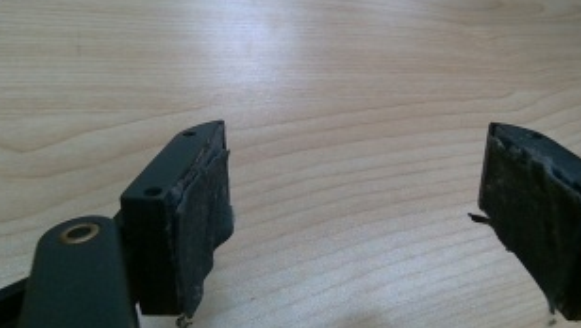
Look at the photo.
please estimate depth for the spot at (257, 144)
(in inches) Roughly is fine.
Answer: About 6 in
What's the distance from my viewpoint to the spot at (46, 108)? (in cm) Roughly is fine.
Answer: About 15 cm
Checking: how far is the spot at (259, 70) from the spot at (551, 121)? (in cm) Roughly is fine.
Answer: About 15 cm
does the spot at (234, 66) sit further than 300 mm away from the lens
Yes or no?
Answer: No
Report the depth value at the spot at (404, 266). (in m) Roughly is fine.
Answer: About 0.13 m
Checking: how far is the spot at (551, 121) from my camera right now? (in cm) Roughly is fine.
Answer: About 20 cm
